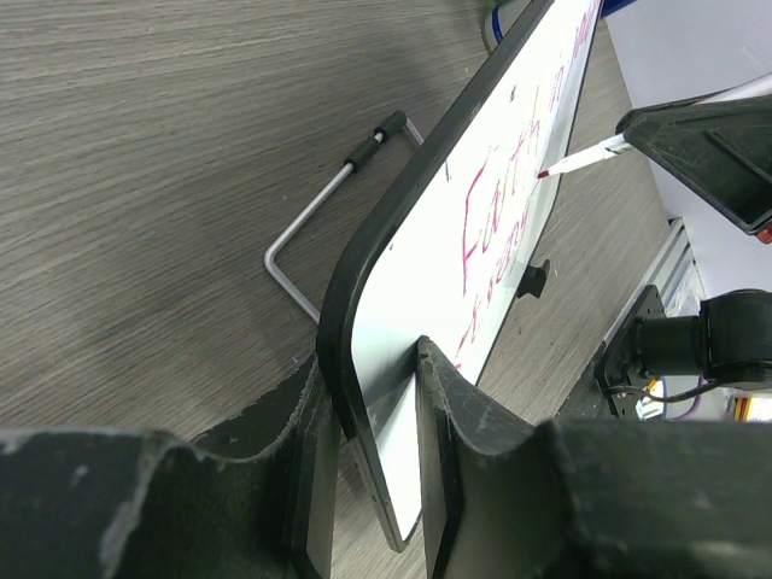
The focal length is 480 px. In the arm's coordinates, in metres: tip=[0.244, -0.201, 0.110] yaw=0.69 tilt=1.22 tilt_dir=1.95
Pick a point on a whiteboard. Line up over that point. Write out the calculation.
Whiteboard: pixel (432, 265)
Where the gripper would land: (243, 367)
Gap right in the picture ≈ -0.001 m
Gap up in the picture ≈ 0.022 m
Picture right, in the arm's axes = (cos(yaw), sin(yaw)) = (cos(0.69), sin(0.69)) = (0.771, 0.637)
Picture up, in the arm's axes = (-sin(yaw), cos(yaw)) = (-0.637, 0.771)
Move = gap right × picture right + gap up × picture up = -0.001 × (0.771, 0.637) + 0.022 × (-0.637, 0.771) = (-0.015, 0.016) m
Target = tip + move = (0.244, -0.201) + (-0.015, 0.016) = (0.229, -0.185) m
Distance to move = √((-0.015)² + 0.016²) = 0.022 m
Lined up before moving (within 0.02 m)? 0.022 ≥ 0.02, so no
